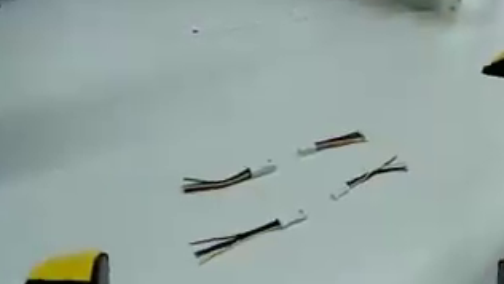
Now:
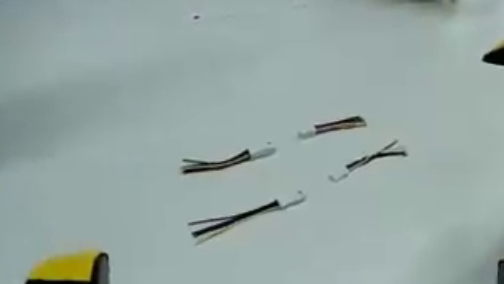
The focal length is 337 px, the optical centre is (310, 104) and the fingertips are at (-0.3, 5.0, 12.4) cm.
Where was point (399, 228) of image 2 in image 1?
[400, 245]
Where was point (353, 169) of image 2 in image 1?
[354, 186]
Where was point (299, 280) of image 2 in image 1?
out of view
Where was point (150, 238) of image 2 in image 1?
[153, 251]
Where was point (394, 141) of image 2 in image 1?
[394, 156]
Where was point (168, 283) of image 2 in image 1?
out of view
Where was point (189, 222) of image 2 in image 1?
[191, 242]
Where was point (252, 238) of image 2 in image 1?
[255, 257]
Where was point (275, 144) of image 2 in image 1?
[275, 161]
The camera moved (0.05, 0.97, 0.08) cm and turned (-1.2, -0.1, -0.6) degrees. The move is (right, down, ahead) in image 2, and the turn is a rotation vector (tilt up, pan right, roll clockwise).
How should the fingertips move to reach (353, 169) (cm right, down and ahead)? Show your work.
Match in image 1: (354, 186)
Lens distortion: small
With the camera's turn undone = (354, 186) rotated by (1.2, 0.1, 0.6) degrees = (354, 179)
Disparity in y = 179 − 169 = 10 px
Pixels from centre = 179 − 104 = 75 px
Depth = (focal length × move down − pixels from centre × move ahead) ÷ disparity = (337 × 0.97 − 75 × 0.08) ÷ 10 = (326.89 − 6) ÷ 10 = 320.89 ÷ 10 = 32.1 cm
Right of the camera ≈ 4.2 cm
Down from the camera ≈ 6.3 cm
Offset = (right, down, depth) − fingertips = (4.2, 6.3, 32.1) − (-0.3, 5.0, 12.4) = (4.5, 1.3, 19.7) cm
If I closed now, would that point be between the fingertips? no
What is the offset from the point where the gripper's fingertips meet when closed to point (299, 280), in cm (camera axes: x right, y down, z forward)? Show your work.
Match in image 1: out of view, so can't triangulate
Estimated depth ≈ 22.2 cm
Right of the camera ≈ -0.8 cm
Down from the camera ≈ 12.8 cm
Offset = (right, down, depth) − fingertips = (-0.8, 12.8, 22.2) − (-0.3, 5.0, 12.4) = (-0.5, 7.8, 9.8) cm
If I closed now, would that point be between the fingertips? no
